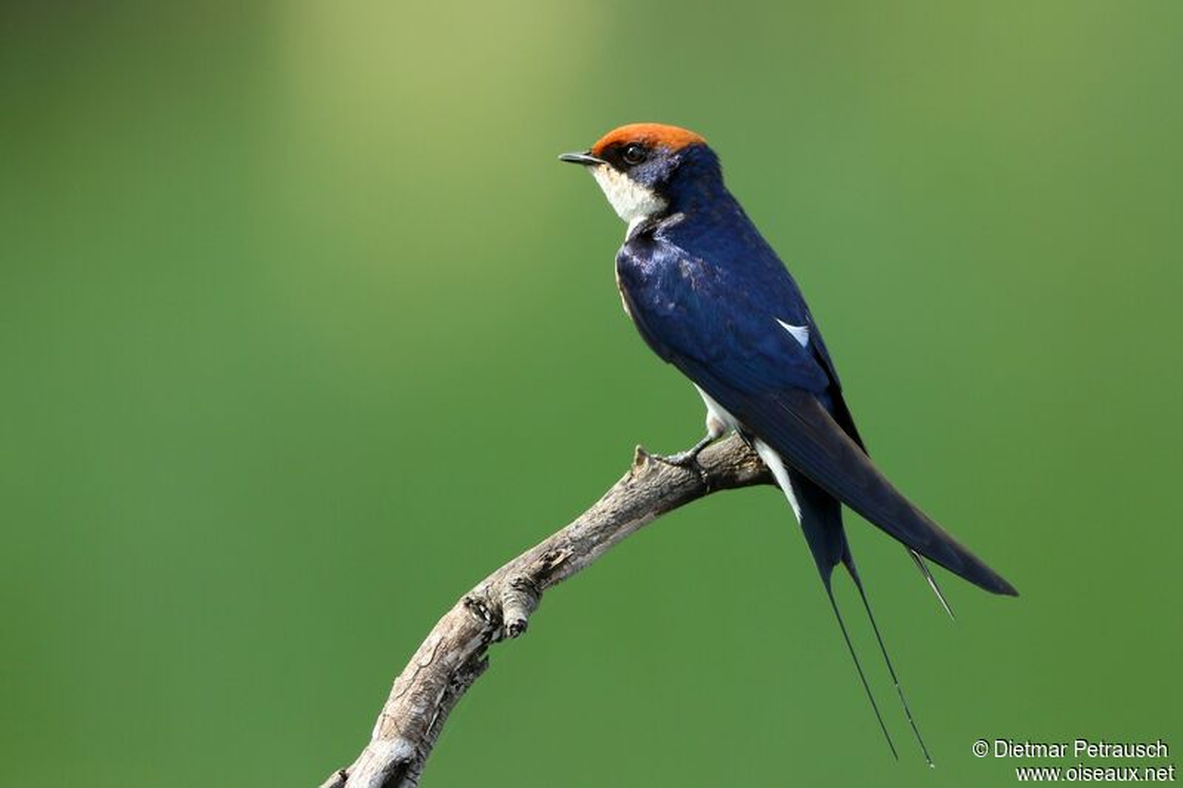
Question: Quick question, how long is the bird seen at x=754, y=358 in inches? Number only.
Answer: 6.8

Question: Quick check: width of the bird seen at x=754, y=358 in inches? Number only.
Answer: 2.0

Question: I'd like the distance from the camera to the bird seen at x=754, y=358. I need it in inches. Number only.
Answer: 21.0

